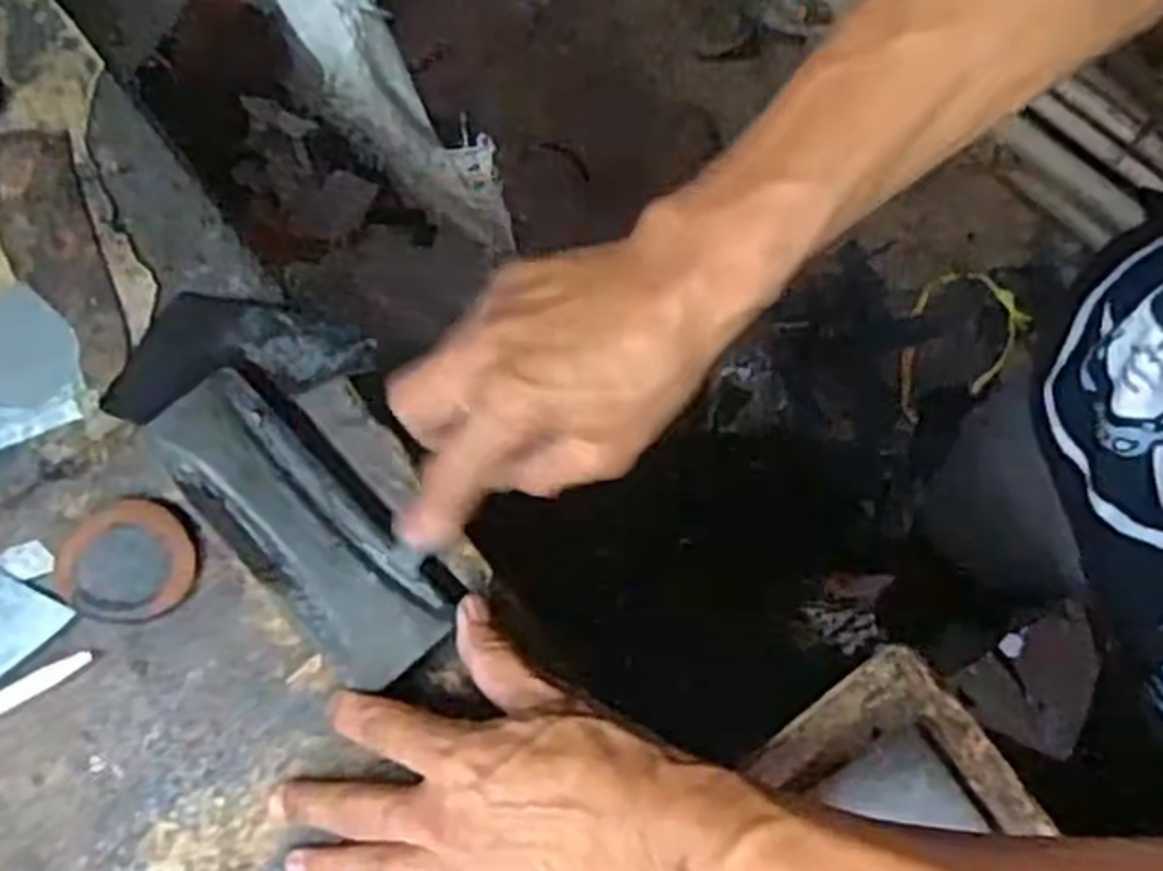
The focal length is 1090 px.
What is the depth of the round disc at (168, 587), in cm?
45.5
